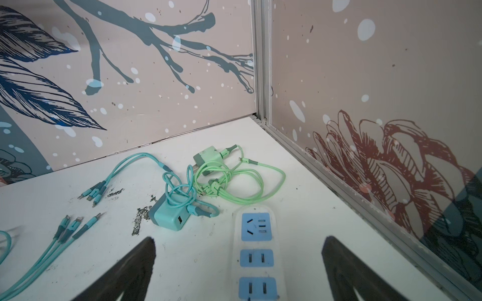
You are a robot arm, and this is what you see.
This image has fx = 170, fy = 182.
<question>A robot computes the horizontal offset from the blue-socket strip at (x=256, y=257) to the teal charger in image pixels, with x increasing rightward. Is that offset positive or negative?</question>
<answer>negative</answer>
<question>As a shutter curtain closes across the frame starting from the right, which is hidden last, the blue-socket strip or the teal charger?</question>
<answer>the teal charger</answer>
